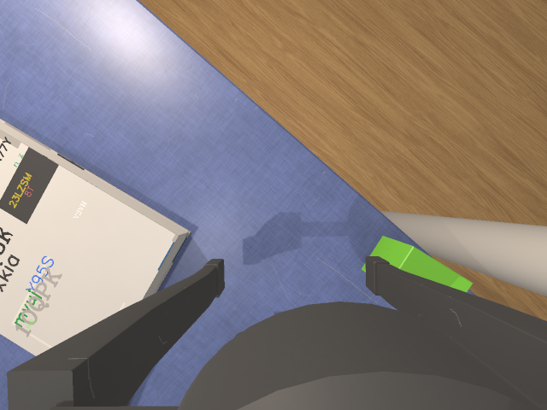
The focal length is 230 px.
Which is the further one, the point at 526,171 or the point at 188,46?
the point at 526,171

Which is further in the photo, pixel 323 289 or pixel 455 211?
pixel 455 211

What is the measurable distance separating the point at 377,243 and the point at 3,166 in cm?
30.4

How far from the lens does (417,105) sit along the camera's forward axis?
3.436 ft

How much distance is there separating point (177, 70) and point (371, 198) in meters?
1.014

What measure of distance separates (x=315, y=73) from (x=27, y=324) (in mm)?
1184

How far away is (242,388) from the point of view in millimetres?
26

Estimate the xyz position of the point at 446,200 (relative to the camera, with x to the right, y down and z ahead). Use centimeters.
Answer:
(77.7, -2.1, 104.8)

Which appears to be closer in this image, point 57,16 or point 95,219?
point 95,219

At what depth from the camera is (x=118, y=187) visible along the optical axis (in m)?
0.204

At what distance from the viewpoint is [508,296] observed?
1.044m

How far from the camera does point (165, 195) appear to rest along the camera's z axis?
0.663 ft

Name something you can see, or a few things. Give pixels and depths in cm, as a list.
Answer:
- book (71, 245): 18.1 cm

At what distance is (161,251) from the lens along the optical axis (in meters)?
0.178

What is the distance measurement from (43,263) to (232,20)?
126.7cm

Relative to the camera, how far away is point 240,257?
0.200 meters

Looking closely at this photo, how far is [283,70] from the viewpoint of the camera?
1070mm

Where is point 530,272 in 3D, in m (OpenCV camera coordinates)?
(0.317, 0.084, 0.288)
